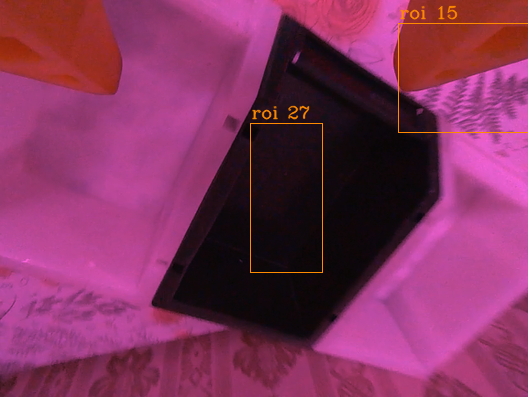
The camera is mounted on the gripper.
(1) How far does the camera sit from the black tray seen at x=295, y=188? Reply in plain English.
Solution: In this image, the depth of the black tray seen at x=295, y=188 is roughly 25.4 centimetres.
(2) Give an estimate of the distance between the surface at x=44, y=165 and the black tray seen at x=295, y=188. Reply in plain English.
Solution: A string stretched from the surface at x=44, y=165 to the black tray seen at x=295, y=188 would measure 18.2 centimetres.
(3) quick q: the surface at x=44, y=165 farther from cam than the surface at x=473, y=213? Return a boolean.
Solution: false
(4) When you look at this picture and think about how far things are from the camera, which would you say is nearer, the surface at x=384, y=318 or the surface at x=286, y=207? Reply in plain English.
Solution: Looking at the surface at x=384, y=318 and the surface at x=286, y=207, what sits nearer the lens is the surface at x=286, y=207.
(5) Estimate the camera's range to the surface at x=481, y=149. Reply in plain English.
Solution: The z-distance from the camera to the surface at x=481, y=149 is 26.0 centimetres.
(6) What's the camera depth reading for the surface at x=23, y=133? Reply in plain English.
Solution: The surface at x=23, y=133 is at a depth of 21.2 centimetres.
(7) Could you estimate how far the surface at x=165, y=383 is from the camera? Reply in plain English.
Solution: By my estimate, the surface at x=165, y=383 is 30.3 centimetres from the camera.
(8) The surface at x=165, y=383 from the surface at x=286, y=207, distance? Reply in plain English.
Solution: The 3D distance between the surface at x=165, y=383 and the surface at x=286, y=207 comes to 20.6 centimetres.
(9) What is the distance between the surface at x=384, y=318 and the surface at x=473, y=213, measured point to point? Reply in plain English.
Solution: Measured in 3D, the distance from the surface at x=384, y=318 to the surface at x=473, y=213 is 12.4 centimetres.
